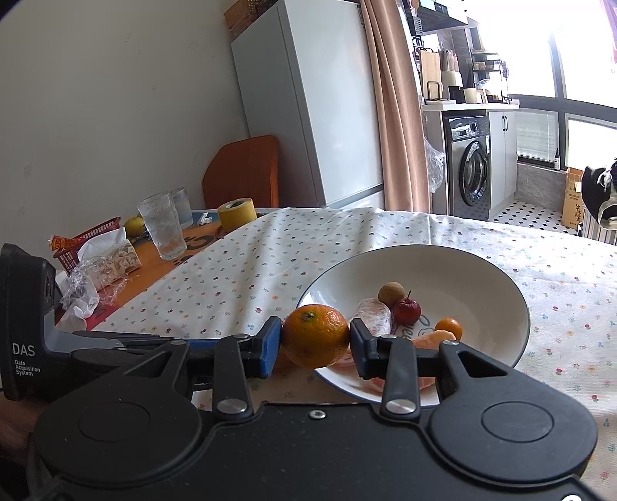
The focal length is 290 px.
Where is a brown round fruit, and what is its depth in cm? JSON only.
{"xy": [393, 291], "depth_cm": 27.0}
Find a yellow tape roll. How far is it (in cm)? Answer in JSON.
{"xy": [234, 214], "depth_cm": 56.8}
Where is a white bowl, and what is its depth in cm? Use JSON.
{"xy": [457, 284], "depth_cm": 26.9}
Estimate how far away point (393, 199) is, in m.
1.231
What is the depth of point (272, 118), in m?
1.113
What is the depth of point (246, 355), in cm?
9.4
